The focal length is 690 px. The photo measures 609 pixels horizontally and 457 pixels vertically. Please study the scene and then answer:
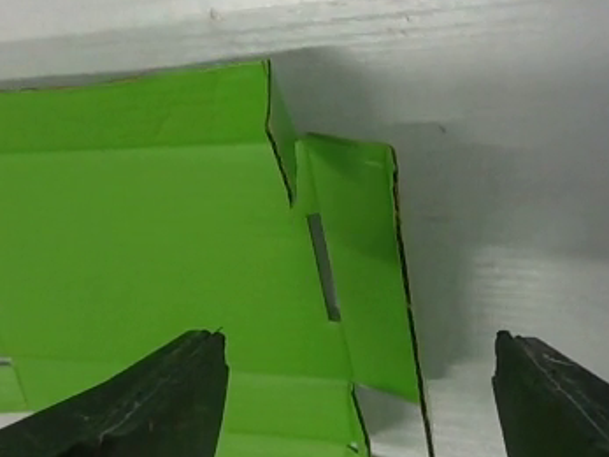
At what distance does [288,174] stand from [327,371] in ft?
0.21

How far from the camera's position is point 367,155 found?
0.542ft

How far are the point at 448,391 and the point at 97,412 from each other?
0.12 meters

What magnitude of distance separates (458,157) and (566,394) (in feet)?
0.27

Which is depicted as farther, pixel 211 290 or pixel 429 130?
pixel 211 290

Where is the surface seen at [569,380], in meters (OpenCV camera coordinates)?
(0.041, 0.023, 0.104)

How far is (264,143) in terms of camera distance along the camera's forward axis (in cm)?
17.4

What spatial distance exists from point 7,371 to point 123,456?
182 mm

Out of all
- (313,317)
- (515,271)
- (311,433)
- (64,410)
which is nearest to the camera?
(64,410)

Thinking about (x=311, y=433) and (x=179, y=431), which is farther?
(x=311, y=433)

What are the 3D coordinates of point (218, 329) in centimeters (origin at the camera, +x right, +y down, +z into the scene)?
(-2.5, 3.0, 20.9)

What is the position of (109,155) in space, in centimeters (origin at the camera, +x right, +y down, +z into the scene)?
(-5.3, -2.0, 19.3)

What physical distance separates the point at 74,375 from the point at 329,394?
91 millimetres

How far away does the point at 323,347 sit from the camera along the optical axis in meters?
0.20

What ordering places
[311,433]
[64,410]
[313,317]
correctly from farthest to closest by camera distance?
1. [311,433]
2. [313,317]
3. [64,410]

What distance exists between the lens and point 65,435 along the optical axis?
0.292 ft

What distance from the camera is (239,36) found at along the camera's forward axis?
0.17m

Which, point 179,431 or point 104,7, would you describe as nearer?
point 179,431

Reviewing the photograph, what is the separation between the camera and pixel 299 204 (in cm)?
18.1

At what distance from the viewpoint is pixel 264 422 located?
22.1 centimetres

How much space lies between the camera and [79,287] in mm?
220

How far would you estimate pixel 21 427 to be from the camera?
0.299ft

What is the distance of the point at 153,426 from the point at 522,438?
0.06 metres
